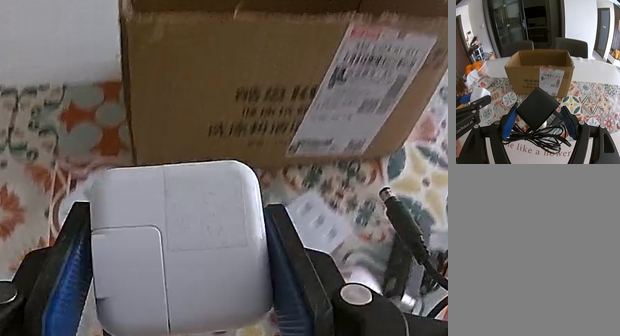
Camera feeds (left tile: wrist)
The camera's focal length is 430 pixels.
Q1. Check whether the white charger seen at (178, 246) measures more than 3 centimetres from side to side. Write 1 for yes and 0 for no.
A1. 1

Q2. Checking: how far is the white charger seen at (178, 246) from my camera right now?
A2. Around 0.096 metres

